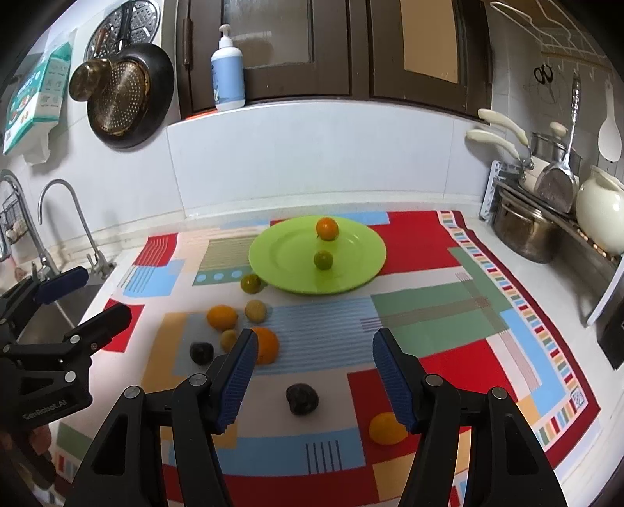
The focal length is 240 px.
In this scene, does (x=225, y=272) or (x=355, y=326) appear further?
(x=225, y=272)

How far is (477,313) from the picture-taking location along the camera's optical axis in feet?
0.91

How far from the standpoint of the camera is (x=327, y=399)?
20.6cm

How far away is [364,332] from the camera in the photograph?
271 mm

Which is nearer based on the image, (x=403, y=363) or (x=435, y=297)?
(x=403, y=363)

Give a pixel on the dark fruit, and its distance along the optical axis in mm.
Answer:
(301, 398), 187 mm

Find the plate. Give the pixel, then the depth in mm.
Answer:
(273, 254), 393 mm

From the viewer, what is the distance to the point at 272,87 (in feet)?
1.24

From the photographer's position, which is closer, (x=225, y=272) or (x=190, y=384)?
(x=190, y=384)

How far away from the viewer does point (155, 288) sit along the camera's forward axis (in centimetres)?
34.0

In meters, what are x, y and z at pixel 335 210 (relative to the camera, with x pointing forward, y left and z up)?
(0.477, -0.039, 0.117)

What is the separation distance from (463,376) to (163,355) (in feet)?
1.16

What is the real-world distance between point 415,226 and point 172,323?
0.47 m

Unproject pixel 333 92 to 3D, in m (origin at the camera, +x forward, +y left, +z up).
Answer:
(0.398, -0.037, 0.362)

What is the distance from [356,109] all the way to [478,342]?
1.399 ft

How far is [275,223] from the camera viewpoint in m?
0.46

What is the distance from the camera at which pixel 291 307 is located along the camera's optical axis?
1.007ft

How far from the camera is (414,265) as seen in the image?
0.37 meters

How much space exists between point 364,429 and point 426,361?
104 mm
